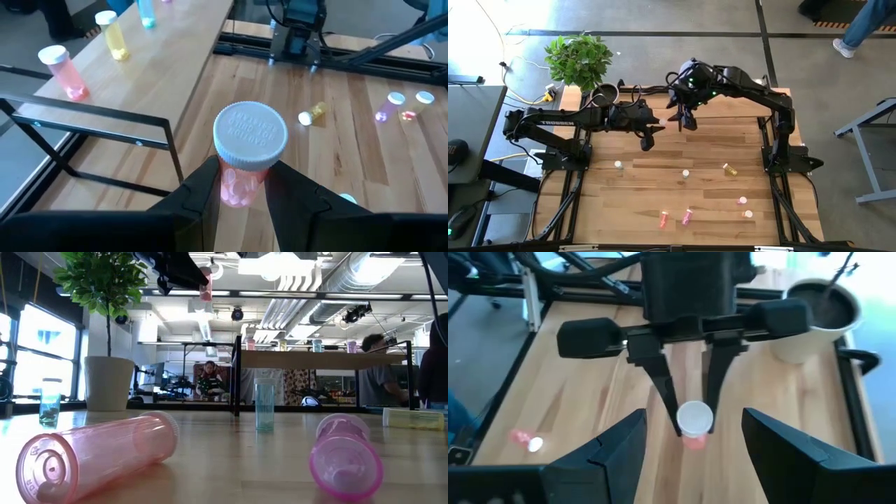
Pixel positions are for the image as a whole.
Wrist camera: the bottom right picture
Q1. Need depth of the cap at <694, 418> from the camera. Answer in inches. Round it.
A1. 6in.

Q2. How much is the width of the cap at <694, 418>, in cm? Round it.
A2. 3cm.

